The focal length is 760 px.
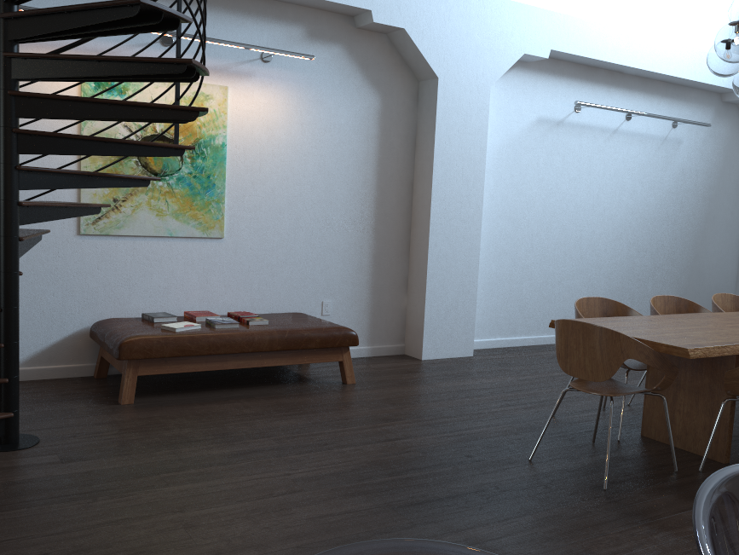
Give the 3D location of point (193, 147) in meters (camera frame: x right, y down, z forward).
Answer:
(-1.04, -0.77, 4.52)

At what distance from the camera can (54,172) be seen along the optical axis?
417 cm

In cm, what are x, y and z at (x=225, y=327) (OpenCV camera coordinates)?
(-104, 36, 548)

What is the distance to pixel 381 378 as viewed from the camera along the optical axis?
6.12 metres

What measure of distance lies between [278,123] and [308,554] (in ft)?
13.5

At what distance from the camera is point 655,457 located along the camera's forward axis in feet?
14.4

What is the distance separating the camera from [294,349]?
219 inches

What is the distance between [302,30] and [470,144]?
1822mm

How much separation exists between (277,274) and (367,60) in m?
2.05

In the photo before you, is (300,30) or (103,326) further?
(300,30)

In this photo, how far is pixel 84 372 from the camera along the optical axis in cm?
570

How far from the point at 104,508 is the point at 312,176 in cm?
376

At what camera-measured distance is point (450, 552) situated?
0.81m

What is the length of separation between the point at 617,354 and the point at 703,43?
6.61 meters

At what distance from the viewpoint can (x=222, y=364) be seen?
534 cm

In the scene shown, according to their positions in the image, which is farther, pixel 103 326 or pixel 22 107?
pixel 103 326

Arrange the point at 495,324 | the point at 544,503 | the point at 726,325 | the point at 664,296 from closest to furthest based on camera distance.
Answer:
the point at 544,503
the point at 726,325
the point at 664,296
the point at 495,324

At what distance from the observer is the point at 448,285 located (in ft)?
23.0

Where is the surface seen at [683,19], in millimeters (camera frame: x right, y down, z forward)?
(3641, -2998, 8729)

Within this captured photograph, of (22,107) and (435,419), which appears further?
(435,419)

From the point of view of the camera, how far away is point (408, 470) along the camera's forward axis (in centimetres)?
397

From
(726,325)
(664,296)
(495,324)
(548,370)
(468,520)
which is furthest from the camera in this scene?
(495,324)

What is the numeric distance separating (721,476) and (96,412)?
4.37m
